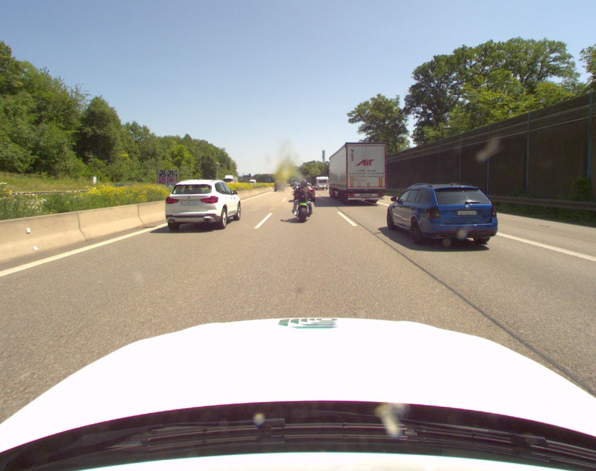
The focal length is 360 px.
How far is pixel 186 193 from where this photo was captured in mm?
12598

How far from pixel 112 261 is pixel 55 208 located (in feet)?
15.7

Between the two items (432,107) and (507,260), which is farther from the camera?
(432,107)

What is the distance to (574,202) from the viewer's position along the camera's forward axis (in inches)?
525

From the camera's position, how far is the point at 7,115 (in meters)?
43.3

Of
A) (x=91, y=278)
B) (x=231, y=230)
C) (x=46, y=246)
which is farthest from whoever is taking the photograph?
(x=231, y=230)

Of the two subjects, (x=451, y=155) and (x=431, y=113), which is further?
(x=431, y=113)

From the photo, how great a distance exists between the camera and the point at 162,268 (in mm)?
6759

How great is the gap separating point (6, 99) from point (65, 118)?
1186cm

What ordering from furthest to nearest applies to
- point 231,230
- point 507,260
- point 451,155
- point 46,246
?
point 451,155 → point 231,230 → point 46,246 → point 507,260

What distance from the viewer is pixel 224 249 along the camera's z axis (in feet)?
28.1

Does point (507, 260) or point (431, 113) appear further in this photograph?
point (431, 113)

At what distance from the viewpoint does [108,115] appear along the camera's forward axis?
60223 millimetres

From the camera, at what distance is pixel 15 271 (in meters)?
6.72

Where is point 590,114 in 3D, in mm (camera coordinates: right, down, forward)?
(11984, -4867, 14087)

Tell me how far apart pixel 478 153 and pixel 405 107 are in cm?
5262

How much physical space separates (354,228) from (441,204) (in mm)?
4306

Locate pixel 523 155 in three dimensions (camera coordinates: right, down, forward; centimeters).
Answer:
(1191, -419, 1847)

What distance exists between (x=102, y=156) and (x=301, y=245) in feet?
211

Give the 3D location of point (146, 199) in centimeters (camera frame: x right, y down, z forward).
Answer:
(-619, -150, 1490)

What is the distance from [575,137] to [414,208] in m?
11.3

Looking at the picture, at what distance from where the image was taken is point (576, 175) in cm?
1499

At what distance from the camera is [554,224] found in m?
12.5
